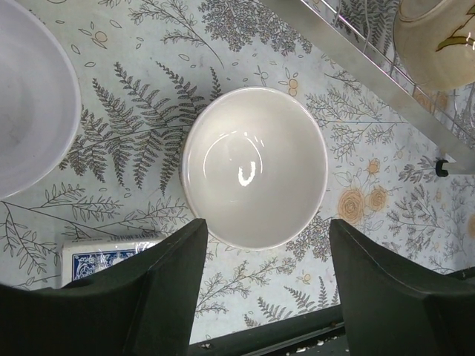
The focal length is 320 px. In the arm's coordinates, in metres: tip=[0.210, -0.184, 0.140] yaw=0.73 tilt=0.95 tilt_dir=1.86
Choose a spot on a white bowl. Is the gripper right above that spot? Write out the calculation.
White bowl: pixel (254, 165)
Spot straight below the gripper: (189, 197)
Gap right in the picture: about 0.058 m
Gap up in the picture: about 0.027 m
Picture right, in the arm's axes = (cos(yaw), sin(yaw)) = (cos(0.73), sin(0.73)) = (0.745, 0.667)
Picture up, in the arm's axes = (-sin(yaw), cos(yaw)) = (-0.667, 0.745)
Move = gap right * picture right + gap up * picture up = 0.058 * (0.745, 0.667) + 0.027 * (-0.667, 0.745) = (0.025, 0.059) m
Target = tip + move = (0.210, -0.184) + (0.025, 0.059) = (0.235, -0.125) m
Length of the move = sqrt(0.025^2 + 0.059^2) = 0.064 m
Lined up (within 0.02 m)? 0.064 >= 0.02, so no
